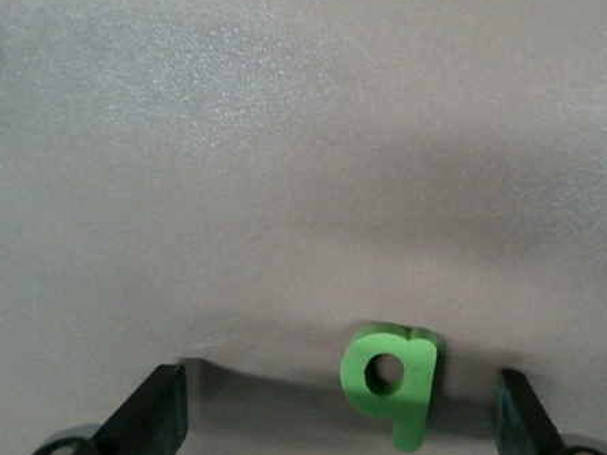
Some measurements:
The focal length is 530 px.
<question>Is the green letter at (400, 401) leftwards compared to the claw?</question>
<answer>no</answer>
